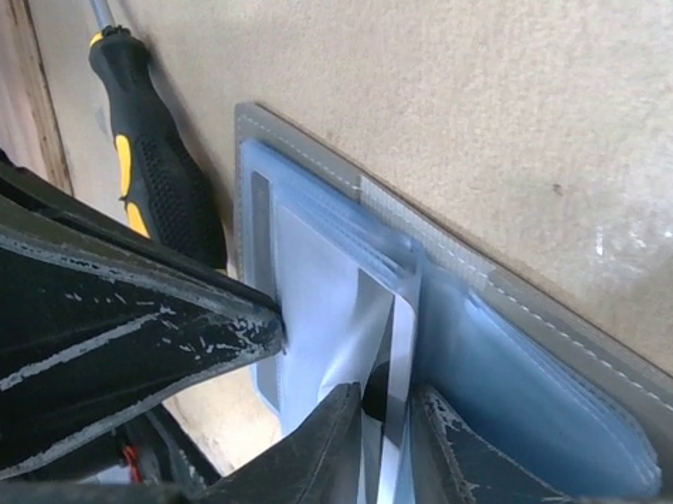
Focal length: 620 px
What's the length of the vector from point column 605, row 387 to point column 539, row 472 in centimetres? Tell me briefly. About 2.6 centimetres apart.
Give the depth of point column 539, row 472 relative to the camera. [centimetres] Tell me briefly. Roughly 11.7 centimetres.
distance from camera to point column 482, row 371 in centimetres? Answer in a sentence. It's roughly 12.5 centimetres from the lens.
